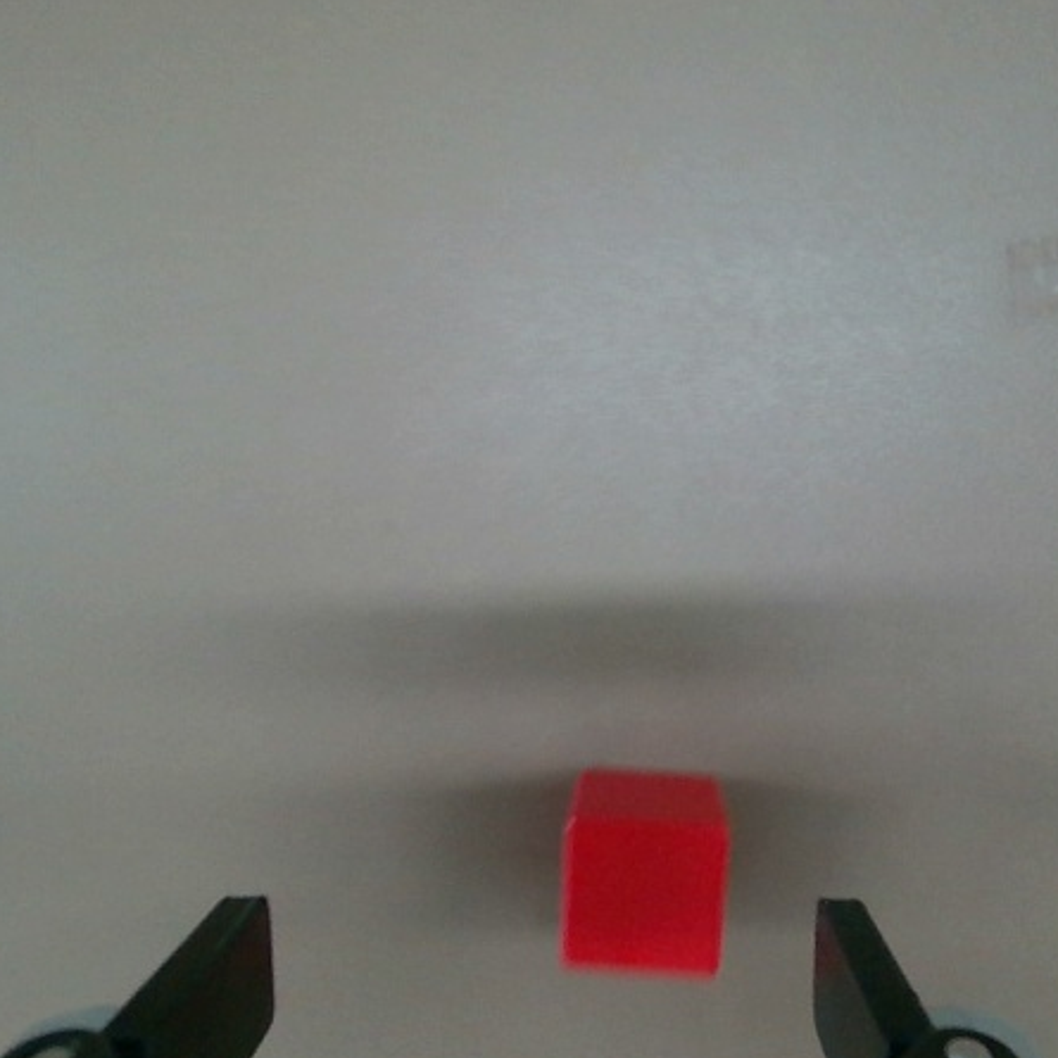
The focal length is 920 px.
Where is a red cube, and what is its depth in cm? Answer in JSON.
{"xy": [643, 871], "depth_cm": 27.5}
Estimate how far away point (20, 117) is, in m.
0.319
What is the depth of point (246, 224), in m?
0.319
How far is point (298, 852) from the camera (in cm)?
33.8
